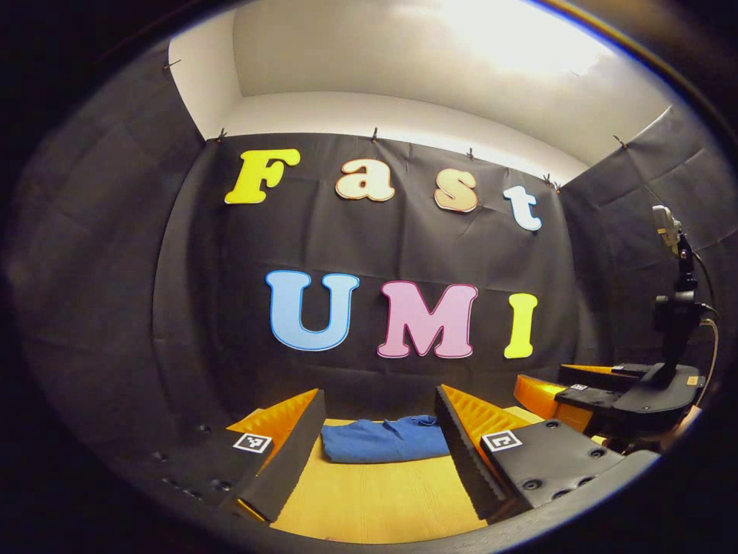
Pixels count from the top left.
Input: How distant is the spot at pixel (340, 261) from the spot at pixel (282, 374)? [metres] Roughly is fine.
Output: Somewhere around 0.47 metres.
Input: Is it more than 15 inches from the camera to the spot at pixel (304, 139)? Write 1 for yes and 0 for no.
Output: 1
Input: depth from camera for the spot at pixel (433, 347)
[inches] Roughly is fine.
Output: That's 29 inches.
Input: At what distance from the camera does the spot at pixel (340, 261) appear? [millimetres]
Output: Around 763 millimetres.
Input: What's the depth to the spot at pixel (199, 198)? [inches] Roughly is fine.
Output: Estimated at 30 inches.
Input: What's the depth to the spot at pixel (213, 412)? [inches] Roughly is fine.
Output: That's 26 inches.
